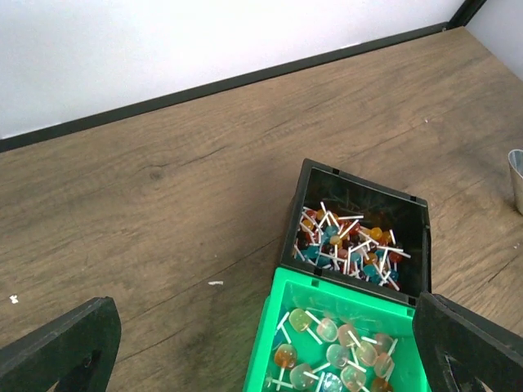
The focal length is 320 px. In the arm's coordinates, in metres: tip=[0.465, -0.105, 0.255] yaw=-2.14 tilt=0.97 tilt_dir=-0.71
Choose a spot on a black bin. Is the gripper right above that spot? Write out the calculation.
Black bin: at (387, 208)
Going straight down, the gripper lands at: (216, 360)
Offset right in the image ~ 0.176 m
Offset up in the image ~ 0.150 m
Image right, in the arm's axes = (cos(yaw), sin(yaw)) = (cos(-2.14), sin(-2.14)) = (-0.539, -0.842)
Image up, in the arm's axes = (-sin(yaw), cos(yaw)) = (0.842, -0.539)
Move = offset right * image right + offset up * image up = 0.176 * (-0.539, -0.842) + 0.150 * (0.842, -0.539) = (0.031, -0.229) m
Target = tip + move = (0.465, -0.105) + (0.031, -0.229) = (0.496, -0.334) m
Distance to move = sqrt(0.031**2 + (-0.229)**2) = 0.231 m
Lined up (within 0.02 m)? 0.231 >= 0.02, so no
